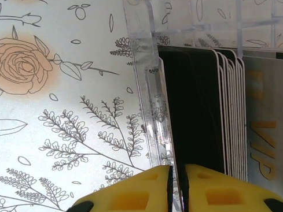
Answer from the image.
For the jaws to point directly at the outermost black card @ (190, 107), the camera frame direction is up.
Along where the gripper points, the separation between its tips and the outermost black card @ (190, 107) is 0.006 m.
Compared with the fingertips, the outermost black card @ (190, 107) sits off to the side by 0.005 m to the right.
